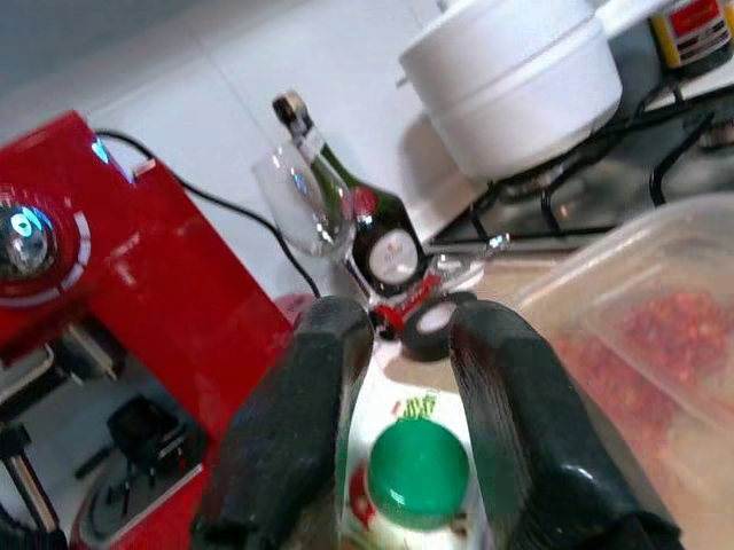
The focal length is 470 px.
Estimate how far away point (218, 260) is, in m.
0.357
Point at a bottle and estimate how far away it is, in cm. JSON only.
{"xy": [391, 260], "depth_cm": 49.6}
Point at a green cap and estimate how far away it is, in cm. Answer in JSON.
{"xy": [419, 463], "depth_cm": 12.5}
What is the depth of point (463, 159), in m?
0.519
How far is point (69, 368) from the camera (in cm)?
36.0
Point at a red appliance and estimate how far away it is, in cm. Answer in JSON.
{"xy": [129, 254], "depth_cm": 29.9}
